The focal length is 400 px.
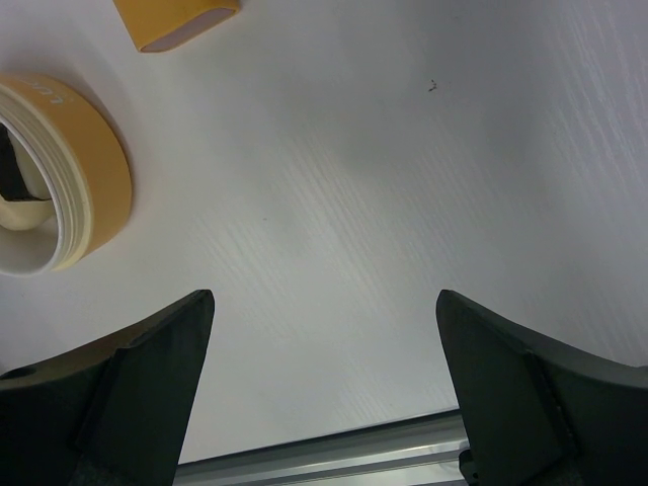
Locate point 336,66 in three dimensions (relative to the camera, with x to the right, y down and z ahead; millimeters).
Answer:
(4, -87, 190)

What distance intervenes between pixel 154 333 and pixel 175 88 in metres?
0.17

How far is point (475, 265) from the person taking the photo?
215mm

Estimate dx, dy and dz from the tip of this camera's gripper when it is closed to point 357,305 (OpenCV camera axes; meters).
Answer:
(0.020, 0.017, 0.098)

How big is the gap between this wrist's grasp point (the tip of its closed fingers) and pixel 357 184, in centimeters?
8.5

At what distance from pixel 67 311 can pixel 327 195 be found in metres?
0.26

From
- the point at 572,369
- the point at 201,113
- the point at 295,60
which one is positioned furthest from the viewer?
the point at 201,113

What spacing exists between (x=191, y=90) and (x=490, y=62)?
152mm

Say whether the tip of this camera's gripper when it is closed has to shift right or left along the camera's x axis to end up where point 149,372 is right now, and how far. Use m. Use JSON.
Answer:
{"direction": "left", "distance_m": 0.042}

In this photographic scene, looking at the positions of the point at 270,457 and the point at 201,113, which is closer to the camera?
the point at 201,113

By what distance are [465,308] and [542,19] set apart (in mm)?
128

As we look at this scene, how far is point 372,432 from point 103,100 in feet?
0.94

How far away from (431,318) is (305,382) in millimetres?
110

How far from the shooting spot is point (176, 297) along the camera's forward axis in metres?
0.29

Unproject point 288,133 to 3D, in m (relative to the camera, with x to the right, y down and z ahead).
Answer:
(-0.021, -0.061, 0.211)

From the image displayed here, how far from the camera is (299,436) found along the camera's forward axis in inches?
12.55

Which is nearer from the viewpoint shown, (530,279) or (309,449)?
(530,279)

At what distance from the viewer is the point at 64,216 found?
0.21 metres

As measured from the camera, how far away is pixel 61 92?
0.22m

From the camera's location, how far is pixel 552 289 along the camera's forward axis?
8.24 inches

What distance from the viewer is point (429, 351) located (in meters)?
0.25

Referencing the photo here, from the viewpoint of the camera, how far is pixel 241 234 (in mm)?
248

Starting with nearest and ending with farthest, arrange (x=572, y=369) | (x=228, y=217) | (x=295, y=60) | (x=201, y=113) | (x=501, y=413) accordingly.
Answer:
1. (x=572, y=369)
2. (x=501, y=413)
3. (x=295, y=60)
4. (x=201, y=113)
5. (x=228, y=217)

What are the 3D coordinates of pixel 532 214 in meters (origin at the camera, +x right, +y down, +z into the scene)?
(0.101, -0.016, 0.195)

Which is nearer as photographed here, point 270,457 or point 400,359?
point 400,359

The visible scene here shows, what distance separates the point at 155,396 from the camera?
0.329ft

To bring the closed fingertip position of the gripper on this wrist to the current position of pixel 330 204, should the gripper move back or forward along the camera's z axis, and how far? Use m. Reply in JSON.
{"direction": "forward", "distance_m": 0.073}
